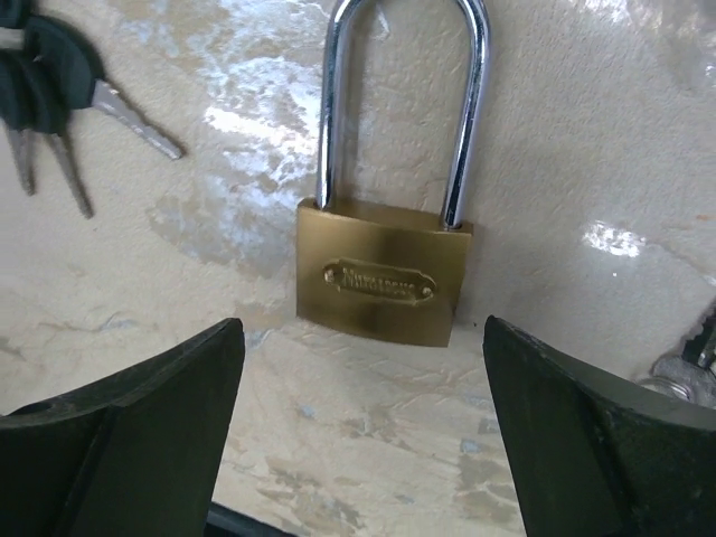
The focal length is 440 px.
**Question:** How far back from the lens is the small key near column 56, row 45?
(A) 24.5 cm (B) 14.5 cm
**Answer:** (B) 14.5 cm

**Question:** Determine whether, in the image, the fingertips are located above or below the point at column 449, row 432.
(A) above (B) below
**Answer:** (A) above

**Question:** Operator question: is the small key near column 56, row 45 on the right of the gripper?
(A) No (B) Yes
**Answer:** (A) No

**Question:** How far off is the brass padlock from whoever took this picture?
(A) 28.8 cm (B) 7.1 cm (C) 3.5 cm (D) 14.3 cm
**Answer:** (D) 14.3 cm

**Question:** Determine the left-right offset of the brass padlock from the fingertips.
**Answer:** 0.5 cm to the right.

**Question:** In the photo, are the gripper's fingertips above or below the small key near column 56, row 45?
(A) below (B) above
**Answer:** (A) below

